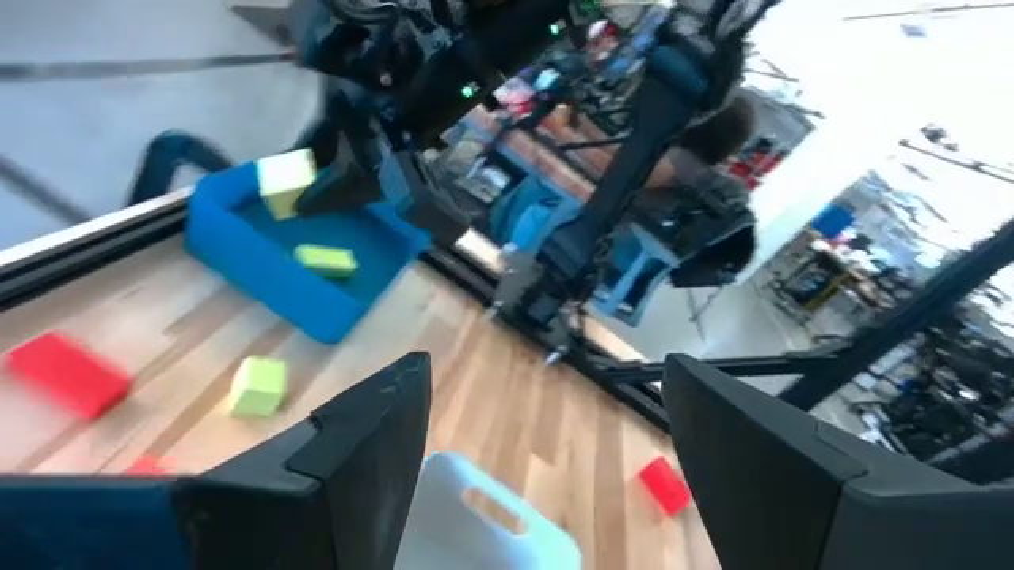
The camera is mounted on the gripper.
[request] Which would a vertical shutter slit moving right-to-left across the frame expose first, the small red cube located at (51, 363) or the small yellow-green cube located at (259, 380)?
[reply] the small yellow-green cube
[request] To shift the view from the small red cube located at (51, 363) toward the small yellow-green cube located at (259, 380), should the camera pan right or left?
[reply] right
